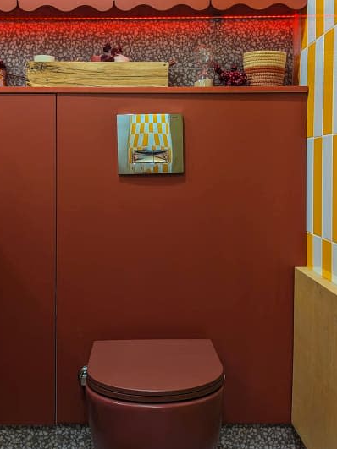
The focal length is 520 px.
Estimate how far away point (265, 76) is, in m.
1.896
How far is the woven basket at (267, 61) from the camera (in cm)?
189.4
